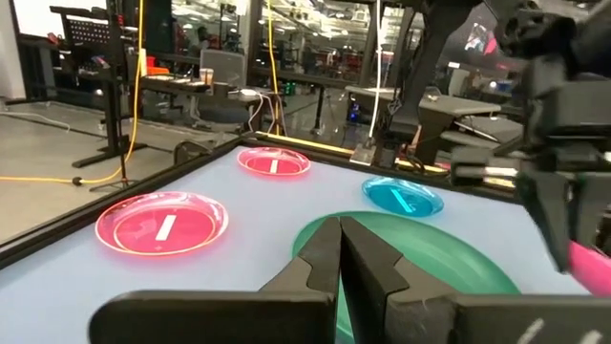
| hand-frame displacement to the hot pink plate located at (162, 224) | left 0.202 metres; down 0.143 metres; forward 0.261 metres |
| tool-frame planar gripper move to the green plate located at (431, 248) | right 0.147 metres; down 0.168 metres |
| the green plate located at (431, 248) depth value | 0.394 metres |
